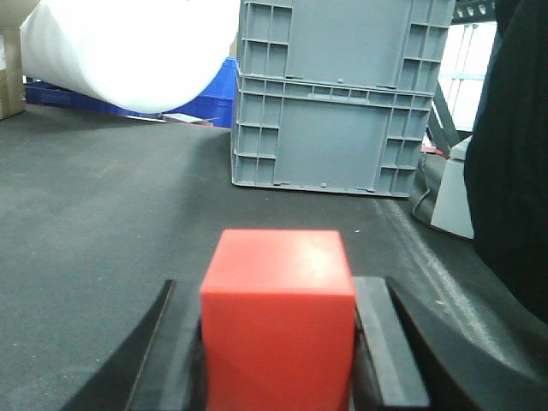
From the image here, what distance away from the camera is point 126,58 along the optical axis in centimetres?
120.8

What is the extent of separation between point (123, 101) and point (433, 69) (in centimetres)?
86.1

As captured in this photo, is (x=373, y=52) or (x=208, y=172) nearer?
(x=373, y=52)

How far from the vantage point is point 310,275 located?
0.298ft

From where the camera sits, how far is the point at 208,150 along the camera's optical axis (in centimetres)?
114.6

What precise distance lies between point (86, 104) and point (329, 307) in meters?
1.561

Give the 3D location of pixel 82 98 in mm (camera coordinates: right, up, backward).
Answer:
(-657, 320, -1458)

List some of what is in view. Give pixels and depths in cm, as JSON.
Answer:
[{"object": "crate", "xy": [335, 103], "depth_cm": 85.7}, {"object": "block", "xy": [277, 300], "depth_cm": 8.6}]

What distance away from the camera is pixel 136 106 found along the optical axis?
129.1 cm

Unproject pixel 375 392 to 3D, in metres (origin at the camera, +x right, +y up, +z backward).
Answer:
(0.024, -0.049, -0.103)

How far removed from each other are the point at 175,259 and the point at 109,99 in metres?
0.802

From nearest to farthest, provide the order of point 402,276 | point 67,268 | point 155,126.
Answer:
point 67,268, point 402,276, point 155,126

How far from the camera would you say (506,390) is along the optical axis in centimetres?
7.3

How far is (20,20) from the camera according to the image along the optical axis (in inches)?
46.97

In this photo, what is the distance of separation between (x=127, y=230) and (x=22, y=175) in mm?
318

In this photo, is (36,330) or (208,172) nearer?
(36,330)

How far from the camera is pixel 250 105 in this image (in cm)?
84.9

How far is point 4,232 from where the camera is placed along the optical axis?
604mm
